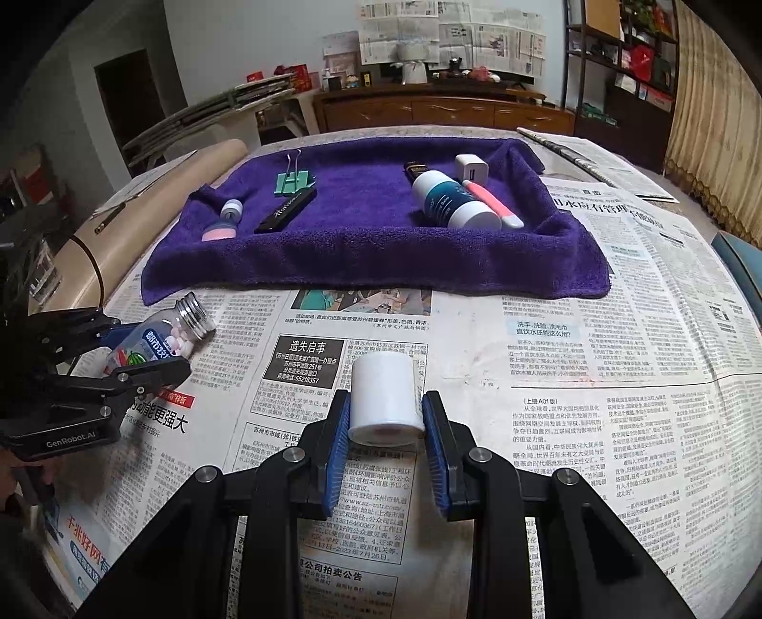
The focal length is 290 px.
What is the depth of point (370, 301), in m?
0.180
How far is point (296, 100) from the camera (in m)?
1.505
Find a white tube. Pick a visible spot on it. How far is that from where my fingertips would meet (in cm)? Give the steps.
Where the fingertips would meet: pixel (389, 406), depth ≈ 12.9 cm
White tube: pixel (386, 398), depth ≈ 10.3 cm
Ahead = object depth − fingertip depth = 10.3 − 12.9 = -2.6 cm
Right of the fingertips ≈ -0.1 cm
Down from the fingertips ≈ -1.0 cm
Straight-line distance = √(ahead² + right² + down²) = √((-2.6)² + (-0.1)² + (-1.0)²) = 2.8 cm
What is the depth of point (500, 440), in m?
0.119
